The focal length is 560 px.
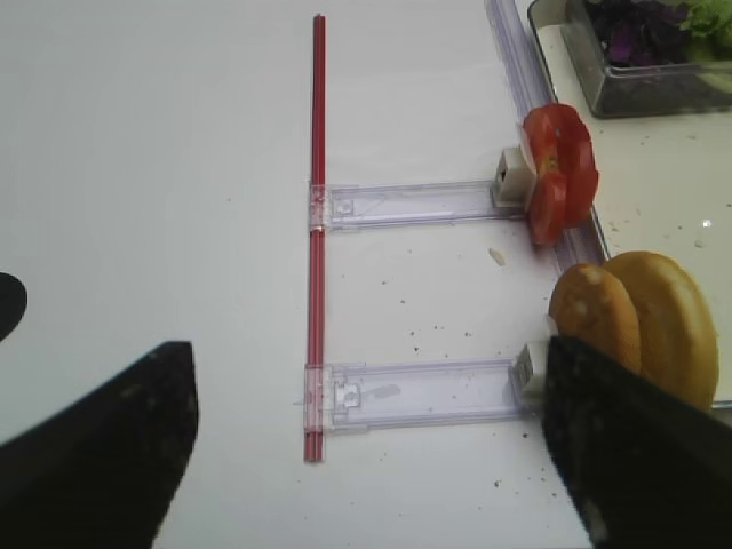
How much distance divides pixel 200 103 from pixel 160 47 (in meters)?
0.089

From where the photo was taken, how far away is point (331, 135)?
1.461ft

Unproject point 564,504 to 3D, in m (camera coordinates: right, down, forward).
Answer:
(0.103, 0.134, 0.295)

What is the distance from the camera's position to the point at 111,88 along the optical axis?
48.6 cm

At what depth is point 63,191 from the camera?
0.426 metres

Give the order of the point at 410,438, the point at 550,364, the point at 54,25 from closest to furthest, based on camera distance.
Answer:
the point at 550,364
the point at 410,438
the point at 54,25

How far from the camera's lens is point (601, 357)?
0.345 ft

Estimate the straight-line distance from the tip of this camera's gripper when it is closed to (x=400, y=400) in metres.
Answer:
0.216

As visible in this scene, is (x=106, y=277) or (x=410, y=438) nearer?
(x=410, y=438)

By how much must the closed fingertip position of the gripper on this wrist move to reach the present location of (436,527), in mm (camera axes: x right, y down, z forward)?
(35, 116, 171)

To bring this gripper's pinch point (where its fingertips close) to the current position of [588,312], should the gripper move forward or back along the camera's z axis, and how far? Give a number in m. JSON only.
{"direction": "forward", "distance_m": 0.150}

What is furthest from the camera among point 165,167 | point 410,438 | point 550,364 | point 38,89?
point 38,89

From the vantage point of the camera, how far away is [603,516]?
0.095 meters

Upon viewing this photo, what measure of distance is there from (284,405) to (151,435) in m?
0.239

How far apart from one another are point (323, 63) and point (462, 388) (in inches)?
12.11

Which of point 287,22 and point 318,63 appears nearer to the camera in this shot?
point 318,63

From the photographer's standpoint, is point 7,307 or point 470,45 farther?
point 470,45

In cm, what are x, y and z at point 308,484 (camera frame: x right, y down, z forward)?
(-3.2, 12.8, 30.6)

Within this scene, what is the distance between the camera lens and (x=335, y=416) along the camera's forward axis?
0.324 meters

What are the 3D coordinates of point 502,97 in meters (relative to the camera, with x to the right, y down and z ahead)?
(0.110, -0.123, 0.458)

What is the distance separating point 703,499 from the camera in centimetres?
6.8

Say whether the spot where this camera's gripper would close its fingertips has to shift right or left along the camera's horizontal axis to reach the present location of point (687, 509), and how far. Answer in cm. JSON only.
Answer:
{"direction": "right", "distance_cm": 3.9}

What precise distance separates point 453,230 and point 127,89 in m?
0.308

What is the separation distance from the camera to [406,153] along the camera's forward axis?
1.413ft

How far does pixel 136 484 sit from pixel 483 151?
0.375 meters

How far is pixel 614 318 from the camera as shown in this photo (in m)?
0.251

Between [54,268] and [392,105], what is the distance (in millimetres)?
279
